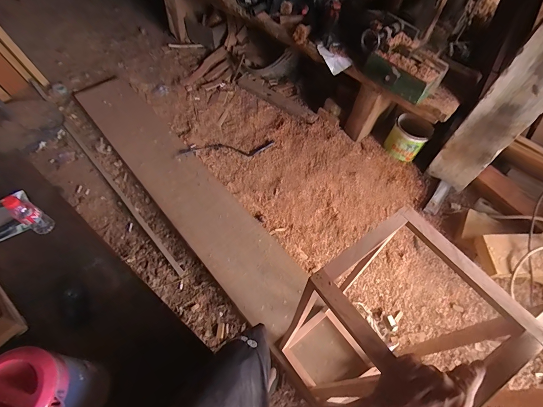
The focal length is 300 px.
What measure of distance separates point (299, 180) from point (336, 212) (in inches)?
9.20

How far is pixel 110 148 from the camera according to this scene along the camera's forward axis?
1.598 meters

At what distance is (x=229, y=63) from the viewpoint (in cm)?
198.7

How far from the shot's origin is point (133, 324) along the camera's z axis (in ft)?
2.331

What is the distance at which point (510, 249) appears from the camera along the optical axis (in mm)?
1165

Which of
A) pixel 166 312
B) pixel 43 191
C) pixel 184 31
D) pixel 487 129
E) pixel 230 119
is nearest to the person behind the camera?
pixel 166 312

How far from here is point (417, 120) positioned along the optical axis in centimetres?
144.0

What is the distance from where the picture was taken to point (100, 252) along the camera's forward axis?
82.9cm

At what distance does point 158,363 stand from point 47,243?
1.774 ft

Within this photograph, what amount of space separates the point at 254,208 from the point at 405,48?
88.2 cm

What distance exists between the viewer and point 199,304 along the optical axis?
1.122 meters

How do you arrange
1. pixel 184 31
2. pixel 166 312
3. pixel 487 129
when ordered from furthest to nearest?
pixel 184 31 → pixel 487 129 → pixel 166 312

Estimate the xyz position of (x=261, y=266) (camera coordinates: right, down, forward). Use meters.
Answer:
(-0.039, 0.243, 1.151)

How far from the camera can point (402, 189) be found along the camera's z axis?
1411 millimetres

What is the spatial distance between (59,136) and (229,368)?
1833mm

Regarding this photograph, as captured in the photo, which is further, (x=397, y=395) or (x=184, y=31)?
(x=184, y=31)

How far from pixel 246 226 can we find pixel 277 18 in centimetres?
99.8

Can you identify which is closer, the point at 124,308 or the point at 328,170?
the point at 124,308

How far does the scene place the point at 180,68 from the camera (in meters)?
2.118

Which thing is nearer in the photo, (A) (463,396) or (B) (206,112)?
(A) (463,396)

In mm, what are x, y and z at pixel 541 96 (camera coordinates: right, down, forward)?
(922, -365, 1016)

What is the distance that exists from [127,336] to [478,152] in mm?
1431

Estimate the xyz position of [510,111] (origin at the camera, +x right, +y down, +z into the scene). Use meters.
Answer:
(0.885, -0.340, 1.101)
